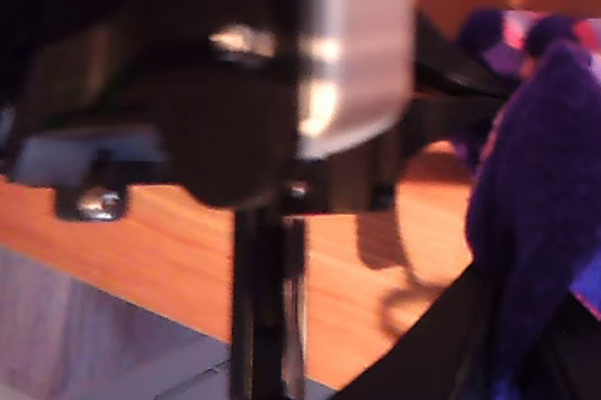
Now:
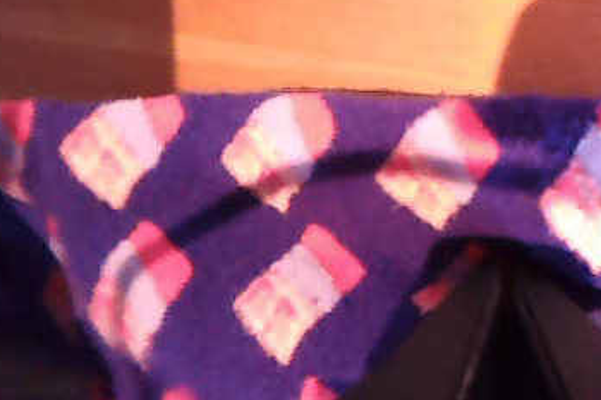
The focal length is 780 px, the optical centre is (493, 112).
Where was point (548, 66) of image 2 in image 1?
out of view
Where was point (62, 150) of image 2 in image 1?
hidden
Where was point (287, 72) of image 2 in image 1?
out of view
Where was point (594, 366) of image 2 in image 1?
on the gripper
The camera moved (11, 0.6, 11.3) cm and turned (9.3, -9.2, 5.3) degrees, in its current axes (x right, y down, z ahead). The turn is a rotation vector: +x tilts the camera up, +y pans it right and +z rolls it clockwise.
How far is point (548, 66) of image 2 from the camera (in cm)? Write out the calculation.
In image 1: out of view, so can't triangulate
Depth by eye ≈ 13.8 cm
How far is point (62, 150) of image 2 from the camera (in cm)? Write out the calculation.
In image 1: hidden, so can't triangulate
Depth by eye ≈ 17.0 cm
